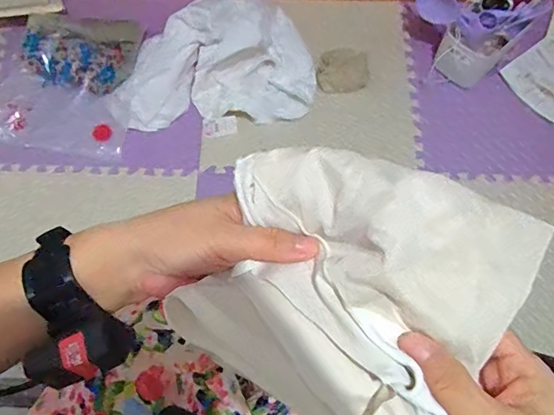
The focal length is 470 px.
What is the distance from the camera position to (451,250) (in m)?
0.243

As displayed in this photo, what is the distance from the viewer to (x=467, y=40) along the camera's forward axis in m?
1.259

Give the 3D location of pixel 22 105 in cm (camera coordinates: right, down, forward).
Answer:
(-66.7, -26.5, 120.8)

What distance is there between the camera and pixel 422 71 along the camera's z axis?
1383mm

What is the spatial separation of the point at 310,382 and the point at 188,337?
0.070 metres

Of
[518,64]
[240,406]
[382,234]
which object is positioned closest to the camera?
[382,234]

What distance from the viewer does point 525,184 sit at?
1251 millimetres

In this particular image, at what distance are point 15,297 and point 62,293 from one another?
3.2 cm

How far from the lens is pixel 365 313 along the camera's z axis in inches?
9.66

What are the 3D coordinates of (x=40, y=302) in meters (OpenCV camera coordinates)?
(-0.153, 0.061, 0.287)

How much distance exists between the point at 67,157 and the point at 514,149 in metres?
1.164

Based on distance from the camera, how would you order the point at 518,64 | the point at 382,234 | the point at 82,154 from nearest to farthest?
the point at 382,234 → the point at 82,154 → the point at 518,64

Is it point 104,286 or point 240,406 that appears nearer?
point 104,286

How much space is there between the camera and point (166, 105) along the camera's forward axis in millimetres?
1239

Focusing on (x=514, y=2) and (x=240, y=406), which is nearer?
(x=240, y=406)

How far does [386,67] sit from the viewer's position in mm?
1448

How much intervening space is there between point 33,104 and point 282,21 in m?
0.683

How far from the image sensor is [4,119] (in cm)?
119.5

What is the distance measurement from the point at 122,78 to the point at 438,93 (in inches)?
33.55

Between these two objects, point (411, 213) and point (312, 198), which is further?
point (312, 198)

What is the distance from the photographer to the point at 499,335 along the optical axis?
241mm

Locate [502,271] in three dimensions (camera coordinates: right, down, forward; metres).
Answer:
(0.112, 0.032, 0.238)

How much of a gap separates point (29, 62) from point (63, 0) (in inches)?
8.28
